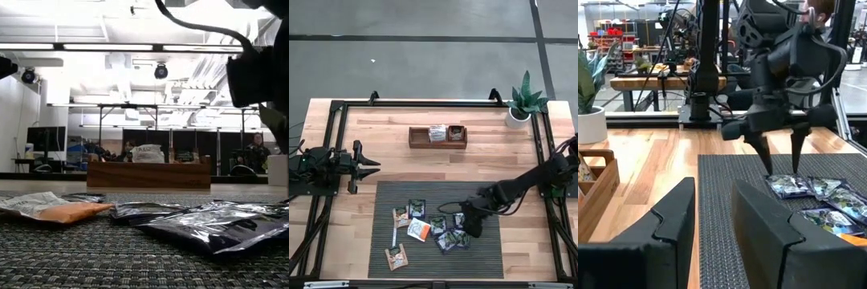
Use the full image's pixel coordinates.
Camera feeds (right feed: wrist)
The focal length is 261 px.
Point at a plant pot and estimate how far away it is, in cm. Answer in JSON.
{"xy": [586, 127], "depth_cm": 65.8}
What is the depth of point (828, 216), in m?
0.367
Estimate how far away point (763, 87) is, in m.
0.420
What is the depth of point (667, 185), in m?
0.467
